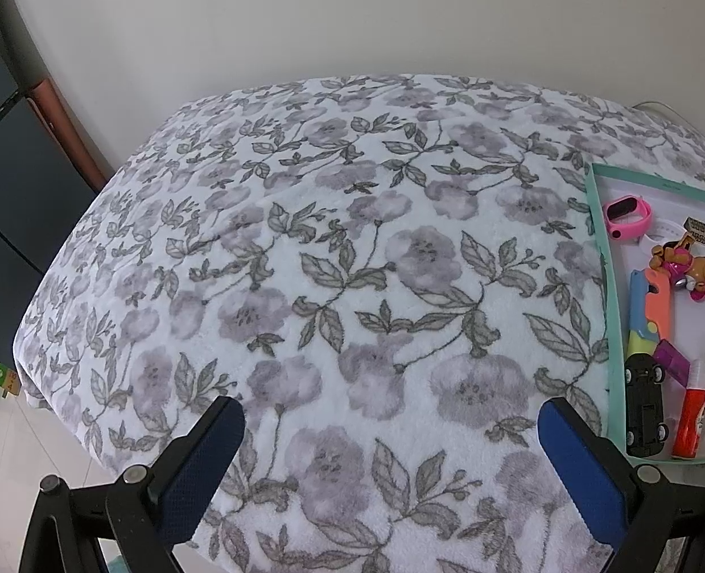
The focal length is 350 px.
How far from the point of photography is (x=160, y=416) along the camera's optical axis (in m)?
0.279

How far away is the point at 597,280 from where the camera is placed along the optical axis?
250 millimetres

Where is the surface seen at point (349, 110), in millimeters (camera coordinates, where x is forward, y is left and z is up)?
(482, 10, 266)

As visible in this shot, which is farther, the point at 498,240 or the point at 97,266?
the point at 97,266

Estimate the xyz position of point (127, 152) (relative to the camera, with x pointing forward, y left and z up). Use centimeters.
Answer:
(105.3, 86.4, 50.6)

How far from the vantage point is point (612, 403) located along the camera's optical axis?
187 millimetres

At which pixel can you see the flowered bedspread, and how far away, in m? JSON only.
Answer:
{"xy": [334, 279], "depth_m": 0.314}

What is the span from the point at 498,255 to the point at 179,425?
1.063 ft

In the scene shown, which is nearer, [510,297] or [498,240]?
[510,297]

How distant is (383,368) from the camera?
0.849 feet

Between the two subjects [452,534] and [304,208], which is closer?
[452,534]

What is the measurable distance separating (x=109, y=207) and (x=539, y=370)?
2.330ft

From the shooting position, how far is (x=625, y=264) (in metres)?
0.247

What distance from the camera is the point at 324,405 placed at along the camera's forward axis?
25.3 cm

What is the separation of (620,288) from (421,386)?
0.639ft

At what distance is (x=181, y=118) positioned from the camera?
67.3 cm

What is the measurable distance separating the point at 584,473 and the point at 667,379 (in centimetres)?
22.3

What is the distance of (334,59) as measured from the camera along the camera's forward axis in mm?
565
